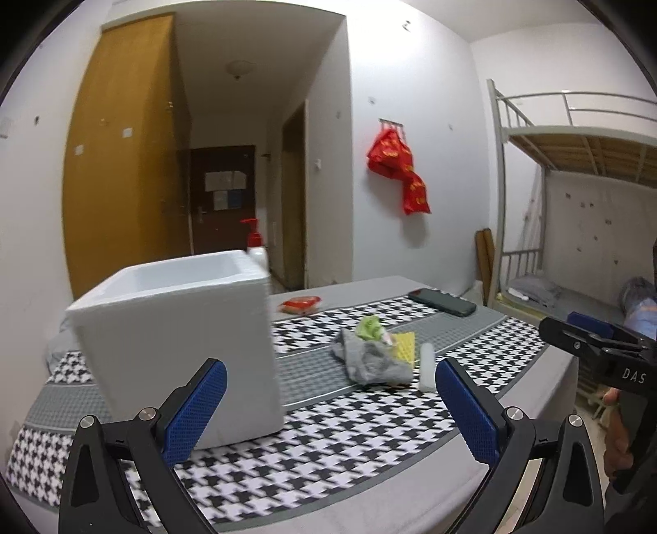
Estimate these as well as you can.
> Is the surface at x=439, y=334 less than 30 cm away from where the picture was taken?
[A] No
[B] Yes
A
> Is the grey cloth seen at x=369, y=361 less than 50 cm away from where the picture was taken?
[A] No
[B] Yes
B
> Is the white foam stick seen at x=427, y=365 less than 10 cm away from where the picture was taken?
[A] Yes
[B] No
B
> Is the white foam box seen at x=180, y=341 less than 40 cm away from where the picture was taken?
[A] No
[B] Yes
B
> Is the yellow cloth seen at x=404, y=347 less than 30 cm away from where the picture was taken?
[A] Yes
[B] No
B
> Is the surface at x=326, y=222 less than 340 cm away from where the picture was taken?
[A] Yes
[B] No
A
